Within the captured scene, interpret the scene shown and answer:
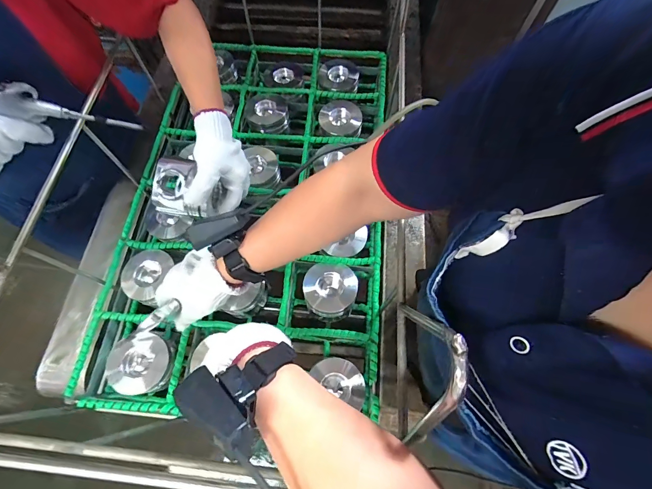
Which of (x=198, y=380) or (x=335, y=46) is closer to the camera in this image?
(x=198, y=380)

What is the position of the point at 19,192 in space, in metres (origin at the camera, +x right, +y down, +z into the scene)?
(-0.580, -0.099, 0.601)

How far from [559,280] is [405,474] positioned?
16.0 centimetres

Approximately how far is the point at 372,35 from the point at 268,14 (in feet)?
1.30

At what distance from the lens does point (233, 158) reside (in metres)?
0.51

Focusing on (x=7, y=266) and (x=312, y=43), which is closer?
(x=7, y=266)

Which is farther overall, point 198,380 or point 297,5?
point 297,5

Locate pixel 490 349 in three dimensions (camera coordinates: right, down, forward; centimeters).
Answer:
(11.8, 7.5, 23.1)

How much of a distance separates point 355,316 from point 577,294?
1.535 ft

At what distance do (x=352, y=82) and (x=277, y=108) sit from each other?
0.655ft

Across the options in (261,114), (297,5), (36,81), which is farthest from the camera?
(297,5)

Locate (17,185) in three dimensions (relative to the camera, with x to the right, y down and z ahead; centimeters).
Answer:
(-57.5, -11.0, 59.3)

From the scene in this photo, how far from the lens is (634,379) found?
16.8 cm

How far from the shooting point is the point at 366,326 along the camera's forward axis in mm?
614

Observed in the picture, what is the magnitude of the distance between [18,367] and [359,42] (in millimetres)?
1687

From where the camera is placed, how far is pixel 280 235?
366mm

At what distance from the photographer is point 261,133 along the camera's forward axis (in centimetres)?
71.2

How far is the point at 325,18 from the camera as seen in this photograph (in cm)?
109.8

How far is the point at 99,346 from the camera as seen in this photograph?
21.92 inches

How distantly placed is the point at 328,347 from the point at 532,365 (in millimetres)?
433

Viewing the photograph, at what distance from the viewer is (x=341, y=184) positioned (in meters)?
0.33

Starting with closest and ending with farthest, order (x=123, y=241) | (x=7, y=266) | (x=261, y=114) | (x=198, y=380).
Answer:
(x=198, y=380) → (x=7, y=266) → (x=123, y=241) → (x=261, y=114)

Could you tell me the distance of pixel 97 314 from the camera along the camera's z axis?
531 mm
